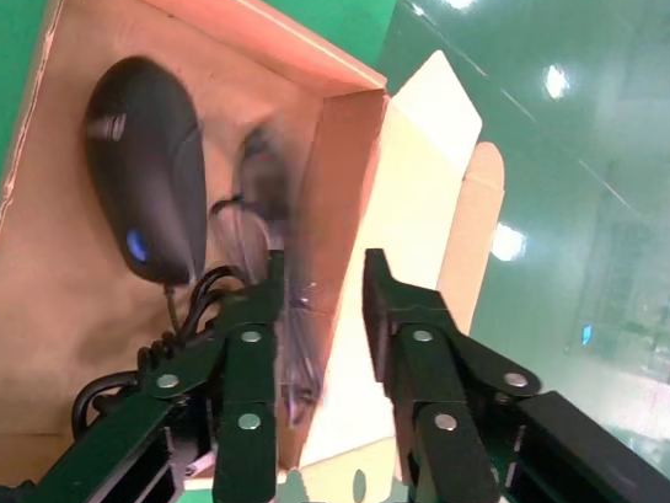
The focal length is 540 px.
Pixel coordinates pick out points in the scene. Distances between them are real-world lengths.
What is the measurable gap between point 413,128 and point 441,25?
0.291ft

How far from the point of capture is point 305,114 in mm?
326

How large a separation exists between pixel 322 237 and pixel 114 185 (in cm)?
12.5

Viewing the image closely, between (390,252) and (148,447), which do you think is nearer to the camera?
(148,447)

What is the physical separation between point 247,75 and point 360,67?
63 mm

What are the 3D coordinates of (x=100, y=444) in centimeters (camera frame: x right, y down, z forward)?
(-3.6, 3.0, 8.0)

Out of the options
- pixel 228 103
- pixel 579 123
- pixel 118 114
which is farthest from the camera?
pixel 579 123

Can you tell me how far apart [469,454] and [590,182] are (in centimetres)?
62.4

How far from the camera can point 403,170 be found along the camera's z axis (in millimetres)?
401

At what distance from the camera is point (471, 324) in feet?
1.619

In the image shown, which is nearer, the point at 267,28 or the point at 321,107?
the point at 267,28

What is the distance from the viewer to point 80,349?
0.834ft

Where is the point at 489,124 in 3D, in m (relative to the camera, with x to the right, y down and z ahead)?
(0.134, -0.110, 0.479)

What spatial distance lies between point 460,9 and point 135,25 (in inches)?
10.99

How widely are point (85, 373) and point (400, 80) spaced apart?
287mm

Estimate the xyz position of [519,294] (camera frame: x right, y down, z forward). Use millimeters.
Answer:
(183, 43, 548)

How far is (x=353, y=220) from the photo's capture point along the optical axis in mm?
302

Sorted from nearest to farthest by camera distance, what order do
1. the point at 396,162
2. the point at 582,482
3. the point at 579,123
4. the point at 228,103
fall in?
the point at 582,482
the point at 228,103
the point at 396,162
the point at 579,123

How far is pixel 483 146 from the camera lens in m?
0.468

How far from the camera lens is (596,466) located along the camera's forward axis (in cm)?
8.0

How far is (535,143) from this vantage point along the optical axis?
21.01 inches

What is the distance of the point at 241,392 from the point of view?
0.091 metres

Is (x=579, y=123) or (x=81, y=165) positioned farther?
(x=579, y=123)
